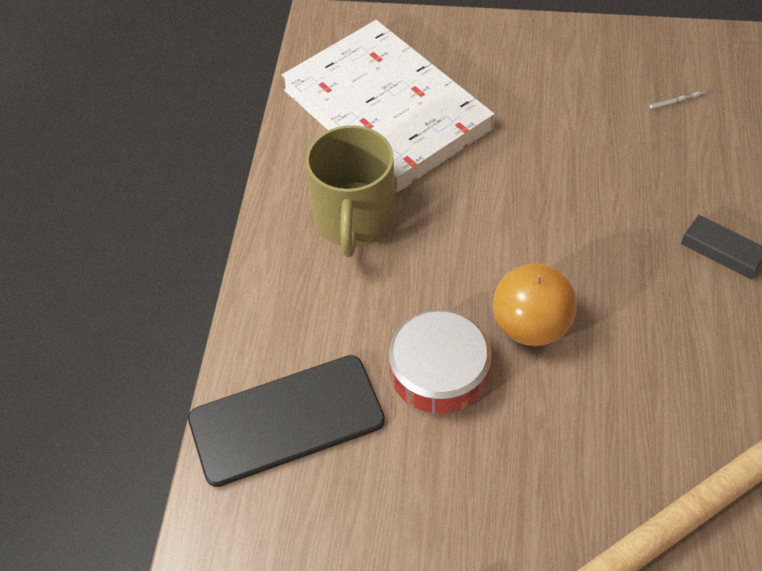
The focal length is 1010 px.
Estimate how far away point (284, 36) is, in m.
1.104
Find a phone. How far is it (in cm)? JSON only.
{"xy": [284, 420], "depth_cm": 82.8}
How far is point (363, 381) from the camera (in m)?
0.846
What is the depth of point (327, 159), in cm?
93.6
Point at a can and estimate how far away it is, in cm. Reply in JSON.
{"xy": [440, 361], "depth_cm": 82.4}
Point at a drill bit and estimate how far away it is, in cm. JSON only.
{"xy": [675, 99], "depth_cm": 102.1}
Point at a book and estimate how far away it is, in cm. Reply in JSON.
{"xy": [390, 99], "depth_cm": 101.2}
